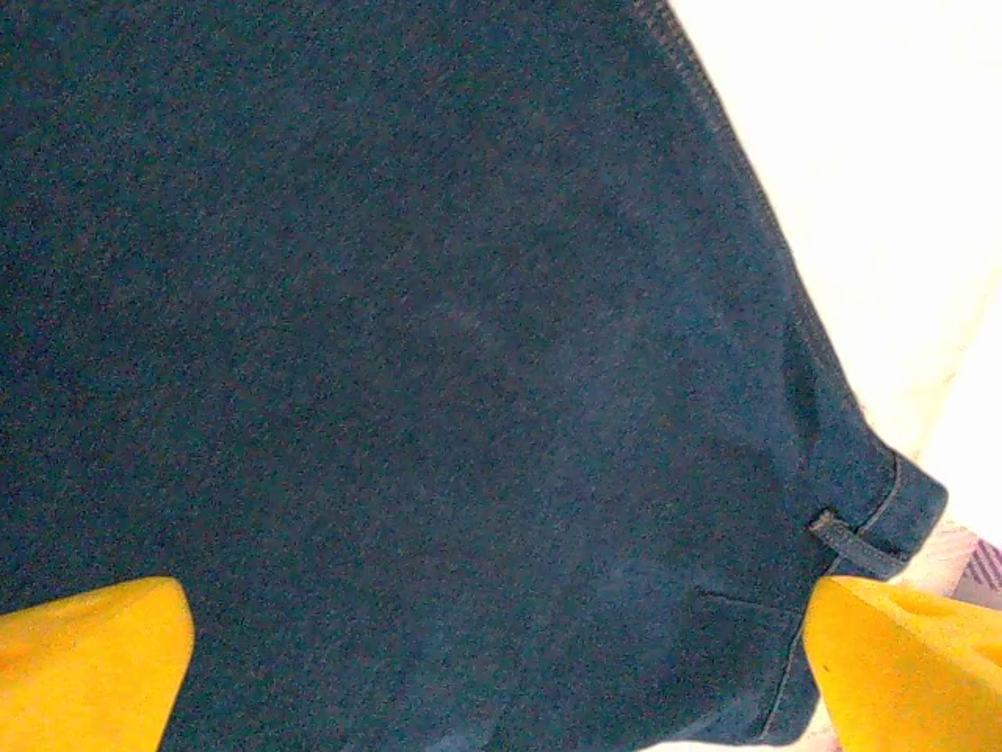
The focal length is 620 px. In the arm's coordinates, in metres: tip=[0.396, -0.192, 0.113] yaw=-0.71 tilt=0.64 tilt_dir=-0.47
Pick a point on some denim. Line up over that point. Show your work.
Denim: at (415, 343)
Spot straight below the gripper: (299, 431)
Gap right in the image ≈ 0.035 m
Gap up in the image ≈ 0.018 m
Image right, in the arm's axes = (cos(yaw), sin(yaw)) = (cos(-0.71), sin(-0.71)) = (0.758, -0.652)
Image up, in the arm's axes = (-sin(yaw), cos(yaw)) = (0.652, 0.758)
Move = gap right × image right + gap up × image up = 0.035 × (0.758, -0.652) + 0.018 × (0.652, 0.758) = (0.038, -0.009) m
New position = tip + move = (0.396, -0.192) + (0.038, -0.009) = (0.434, -0.201) m
Length of the move = √(0.038² + (-0.009)²) = 0.039 m
Lined up already (within 0.02 m)? 0.039 ≥ 0.02, so no
